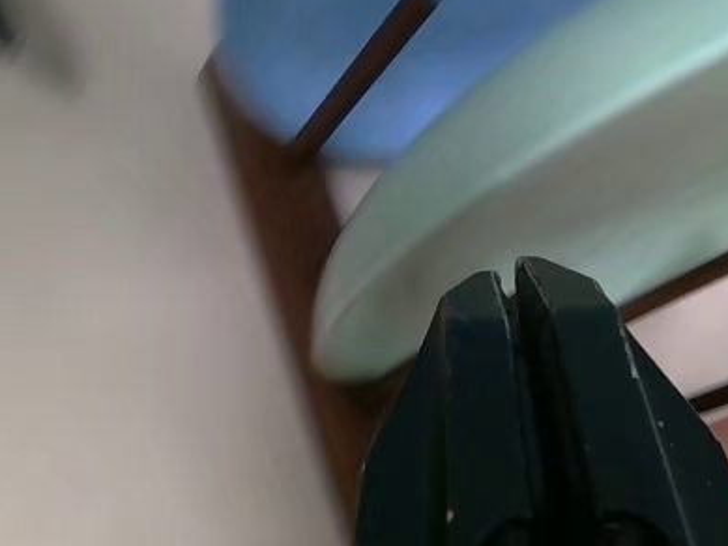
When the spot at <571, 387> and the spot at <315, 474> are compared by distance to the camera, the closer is the spot at <571, 387>.
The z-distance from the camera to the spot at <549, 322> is 7 cm.
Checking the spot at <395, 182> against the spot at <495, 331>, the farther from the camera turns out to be the spot at <395, 182>.
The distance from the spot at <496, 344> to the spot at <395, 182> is 4 cm.
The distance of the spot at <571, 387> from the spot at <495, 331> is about 1 cm.
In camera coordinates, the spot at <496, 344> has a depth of 7 cm.
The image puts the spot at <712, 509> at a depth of 6 cm.
